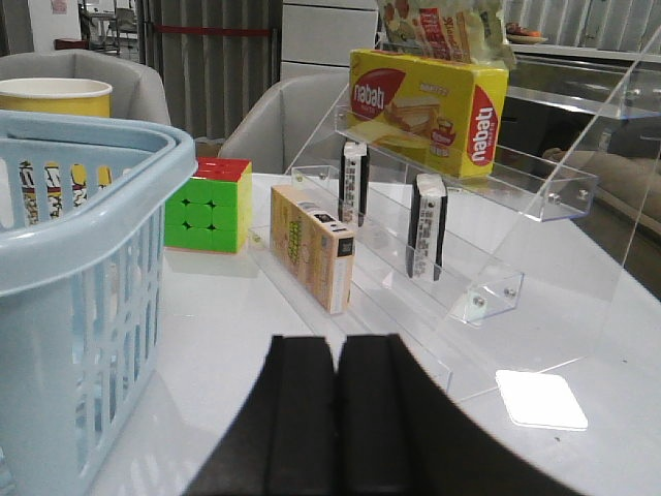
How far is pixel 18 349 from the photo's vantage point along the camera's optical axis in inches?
8.43

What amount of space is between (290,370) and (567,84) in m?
0.372

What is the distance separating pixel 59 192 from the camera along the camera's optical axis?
38.0 centimetres

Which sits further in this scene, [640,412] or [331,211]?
[331,211]

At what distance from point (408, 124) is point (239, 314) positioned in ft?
0.801

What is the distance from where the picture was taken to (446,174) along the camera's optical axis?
0.451m

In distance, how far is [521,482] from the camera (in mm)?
69

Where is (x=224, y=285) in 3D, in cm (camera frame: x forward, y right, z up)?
(53.8, -10.8, -5.3)

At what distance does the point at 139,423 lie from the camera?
1.169 feet

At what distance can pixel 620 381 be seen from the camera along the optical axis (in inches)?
17.16

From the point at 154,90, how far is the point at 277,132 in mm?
264

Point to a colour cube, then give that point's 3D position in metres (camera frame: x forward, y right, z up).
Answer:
(208,203), at (0.579, -0.136, 0.037)

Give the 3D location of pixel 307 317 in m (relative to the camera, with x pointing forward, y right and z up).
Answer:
(0.490, -0.019, -0.079)

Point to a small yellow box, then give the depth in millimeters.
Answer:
(311, 243), 500 millimeters

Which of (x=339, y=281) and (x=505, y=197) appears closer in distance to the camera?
(x=505, y=197)

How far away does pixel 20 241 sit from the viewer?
184mm

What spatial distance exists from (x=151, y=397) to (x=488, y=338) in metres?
0.301

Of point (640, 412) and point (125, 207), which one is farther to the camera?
point (640, 412)

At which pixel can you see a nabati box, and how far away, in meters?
(429, 98), 0.454 meters

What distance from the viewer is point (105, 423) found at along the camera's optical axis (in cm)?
30.8
